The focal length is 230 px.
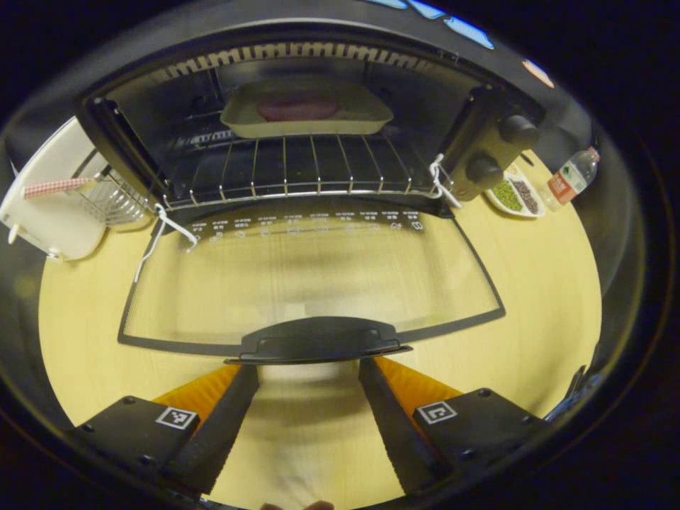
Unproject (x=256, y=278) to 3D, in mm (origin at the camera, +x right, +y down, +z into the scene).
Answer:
(-70, 23, 180)

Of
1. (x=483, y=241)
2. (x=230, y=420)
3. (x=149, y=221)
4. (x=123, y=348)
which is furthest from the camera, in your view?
(x=483, y=241)

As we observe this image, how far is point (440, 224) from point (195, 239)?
0.257 meters

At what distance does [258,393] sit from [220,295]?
99mm

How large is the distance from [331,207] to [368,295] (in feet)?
0.340

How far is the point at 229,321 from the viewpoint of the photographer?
159 mm

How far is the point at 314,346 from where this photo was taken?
0.387 feet

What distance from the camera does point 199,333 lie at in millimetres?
150

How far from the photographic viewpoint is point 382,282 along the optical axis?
0.193m

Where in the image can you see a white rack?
[61,205]

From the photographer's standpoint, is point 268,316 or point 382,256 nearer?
point 268,316

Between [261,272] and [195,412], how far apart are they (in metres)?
0.141

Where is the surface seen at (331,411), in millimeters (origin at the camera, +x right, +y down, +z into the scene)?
(0, 137, 137)

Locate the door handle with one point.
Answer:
(321, 340)

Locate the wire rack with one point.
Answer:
[301, 170]

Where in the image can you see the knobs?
(486, 171)

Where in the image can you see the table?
(81, 340)

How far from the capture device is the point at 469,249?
22.5 cm

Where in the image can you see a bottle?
(570,177)

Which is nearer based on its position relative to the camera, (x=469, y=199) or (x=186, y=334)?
(x=186, y=334)

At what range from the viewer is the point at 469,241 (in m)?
0.231

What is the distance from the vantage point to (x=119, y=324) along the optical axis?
0.133 metres

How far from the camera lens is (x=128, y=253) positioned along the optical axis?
174mm
